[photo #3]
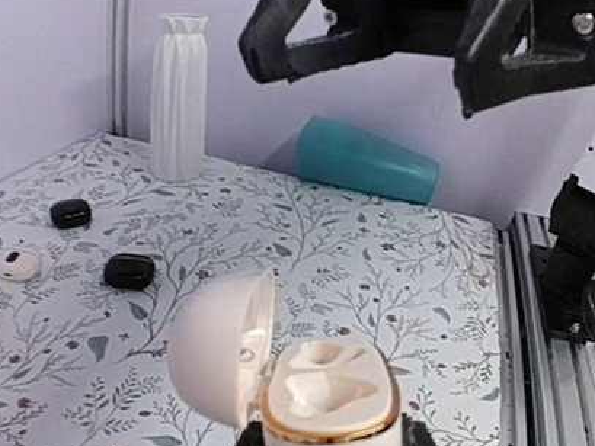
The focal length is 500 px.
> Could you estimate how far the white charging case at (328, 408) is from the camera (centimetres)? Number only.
7.8
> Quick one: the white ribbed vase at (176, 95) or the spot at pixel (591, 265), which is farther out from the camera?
white ribbed vase at (176, 95)
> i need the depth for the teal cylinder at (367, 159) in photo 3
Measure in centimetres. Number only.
73.2
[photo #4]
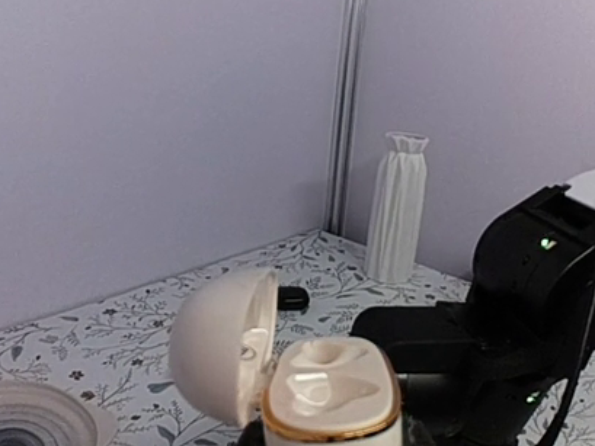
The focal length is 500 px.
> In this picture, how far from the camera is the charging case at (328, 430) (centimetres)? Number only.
6.6
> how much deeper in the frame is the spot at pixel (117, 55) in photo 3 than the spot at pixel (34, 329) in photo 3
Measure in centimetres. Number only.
41.7
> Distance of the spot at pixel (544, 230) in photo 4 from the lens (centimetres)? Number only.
24.0
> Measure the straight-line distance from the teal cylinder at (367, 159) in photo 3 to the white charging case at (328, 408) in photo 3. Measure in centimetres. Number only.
67.4
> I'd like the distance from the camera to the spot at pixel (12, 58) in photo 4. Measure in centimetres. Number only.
49.1
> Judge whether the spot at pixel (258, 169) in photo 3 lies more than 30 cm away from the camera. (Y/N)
Y
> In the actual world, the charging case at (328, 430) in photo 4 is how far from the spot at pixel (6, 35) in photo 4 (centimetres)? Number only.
58.4
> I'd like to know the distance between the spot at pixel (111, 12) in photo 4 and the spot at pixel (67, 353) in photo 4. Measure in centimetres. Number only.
42.7
